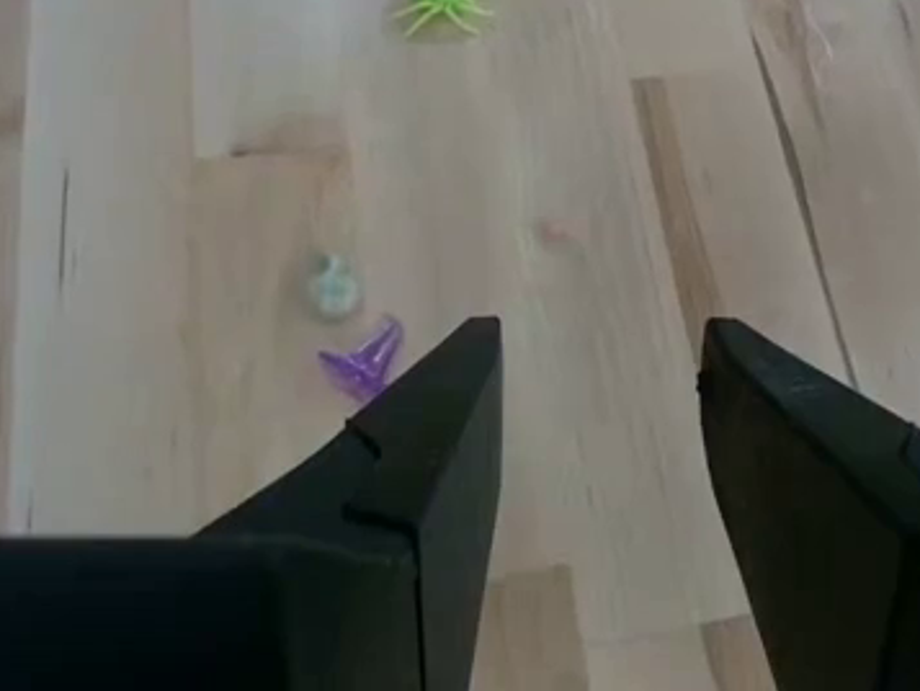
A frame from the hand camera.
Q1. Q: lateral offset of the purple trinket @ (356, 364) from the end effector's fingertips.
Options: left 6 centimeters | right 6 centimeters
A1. left 6 centimeters

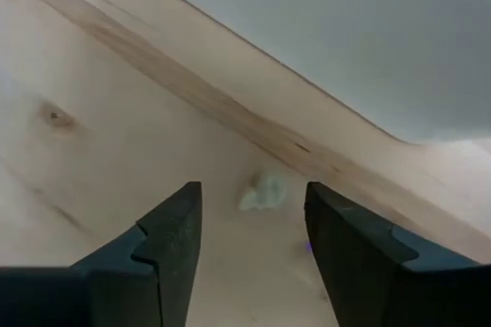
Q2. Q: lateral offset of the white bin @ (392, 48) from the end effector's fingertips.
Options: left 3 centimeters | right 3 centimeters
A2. right 3 centimeters

